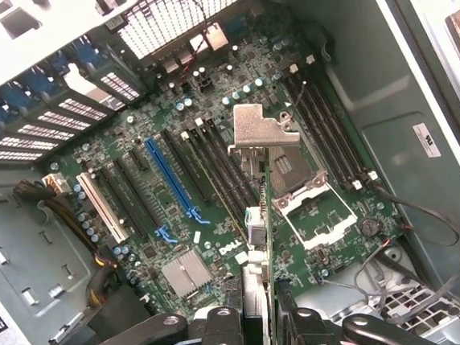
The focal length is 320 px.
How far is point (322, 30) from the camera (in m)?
0.31
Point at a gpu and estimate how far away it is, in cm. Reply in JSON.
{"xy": [261, 133], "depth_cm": 13.4}
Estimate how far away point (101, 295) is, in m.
0.30
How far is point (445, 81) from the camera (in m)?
0.21
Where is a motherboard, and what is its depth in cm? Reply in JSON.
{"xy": [183, 273], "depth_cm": 36.0}
